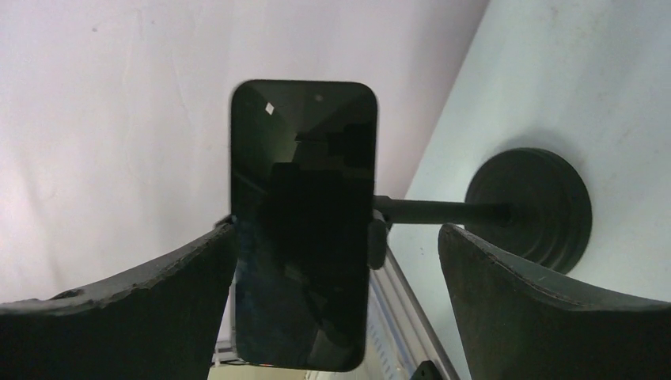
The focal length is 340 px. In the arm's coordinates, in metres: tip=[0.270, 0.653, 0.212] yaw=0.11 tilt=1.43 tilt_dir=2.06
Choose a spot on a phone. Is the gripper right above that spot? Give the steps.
Phone: pixel (304, 123)
Where the gripper would land: (623, 245)
Error right in the image ≈ -0.001 m
Error up in the image ≈ 0.050 m
Image right, in the arm's axes = (cos(yaw), sin(yaw)) = (cos(0.11), sin(0.11)) = (0.994, 0.110)
Image up, in the arm's axes = (-sin(yaw), cos(yaw)) = (-0.110, 0.994)
Move = error right × image right + error up × image up = -0.001 × (0.994, 0.110) + 0.050 × (-0.110, 0.994) = (-0.006, 0.050) m
Target = tip + move = (0.270, 0.653) + (-0.006, 0.050) = (0.264, 0.703) m
Length of the move = √((-0.006)² + 0.050²) = 0.050 m
Lined up (within 0.02 m)? 0.050 ≥ 0.02, so no
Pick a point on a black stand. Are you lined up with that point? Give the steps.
Black stand: pixel (525, 210)
Where the gripper would land: (623, 245)
Error right in the image ≈ -0.053 m
Error up in the image ≈ 0.034 m
Image right, in the arm's axes = (cos(yaw), sin(yaw)) = (cos(0.11), sin(0.11)) = (0.994, 0.110)
Image up, in the arm's axes = (-sin(yaw), cos(yaw)) = (-0.110, 0.994)
Move = error right × image right + error up × image up = -0.053 × (0.994, 0.110) + 0.034 × (-0.110, 0.994) = (-0.056, 0.028) m
Target = tip + move = (0.270, 0.653) + (-0.056, 0.028) = (0.214, 0.681) m
Length of the move = √((-0.056)² + 0.028²) = 0.063 m
Lined up (within 0.02 m)? 0.063 ≥ 0.02, so no
